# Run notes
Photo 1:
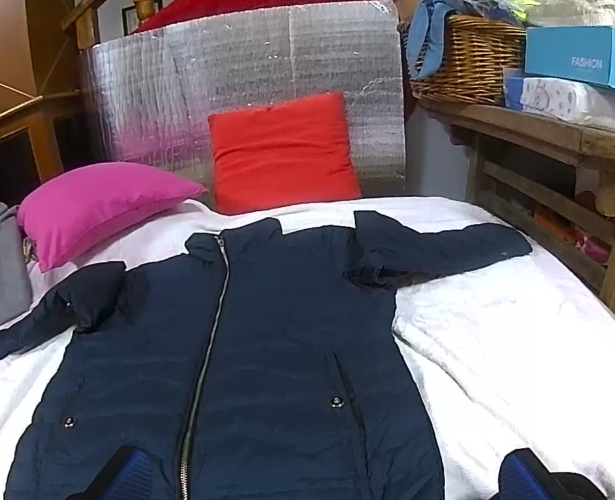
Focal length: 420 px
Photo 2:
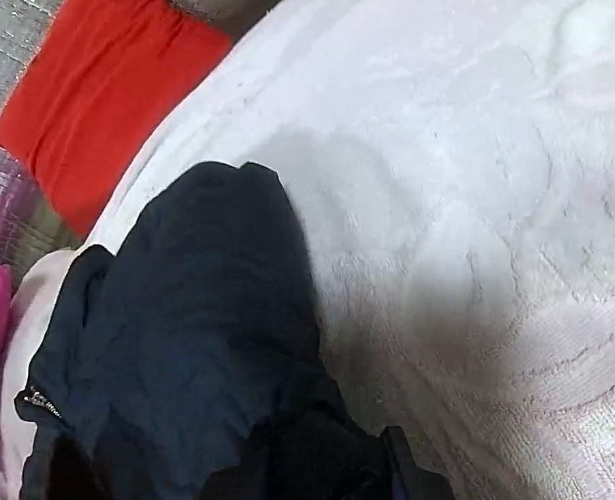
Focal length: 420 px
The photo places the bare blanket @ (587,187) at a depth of 11.8 centimetres.
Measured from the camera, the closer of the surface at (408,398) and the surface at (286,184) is the surface at (408,398).
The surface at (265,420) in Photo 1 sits 37.5 centimetres from the camera.
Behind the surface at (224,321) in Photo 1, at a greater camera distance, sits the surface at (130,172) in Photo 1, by 32.8 centimetres.
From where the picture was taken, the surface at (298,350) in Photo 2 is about 14.8 centimetres away.
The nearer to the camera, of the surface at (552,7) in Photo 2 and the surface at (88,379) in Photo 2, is the surface at (552,7) in Photo 2.
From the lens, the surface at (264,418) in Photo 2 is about 12.2 centimetres away.
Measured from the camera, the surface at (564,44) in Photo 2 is 15.0 centimetres away.
